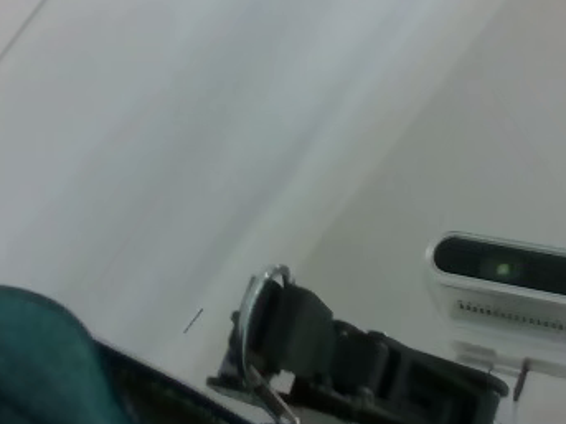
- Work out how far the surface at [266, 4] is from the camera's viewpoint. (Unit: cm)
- 88.8 cm
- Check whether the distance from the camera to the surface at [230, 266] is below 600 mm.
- no
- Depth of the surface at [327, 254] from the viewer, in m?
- 1.671 m
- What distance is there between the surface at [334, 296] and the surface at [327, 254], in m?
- 0.070 m
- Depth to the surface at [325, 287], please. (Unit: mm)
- 1665 mm
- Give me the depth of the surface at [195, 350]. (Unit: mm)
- 1440 mm
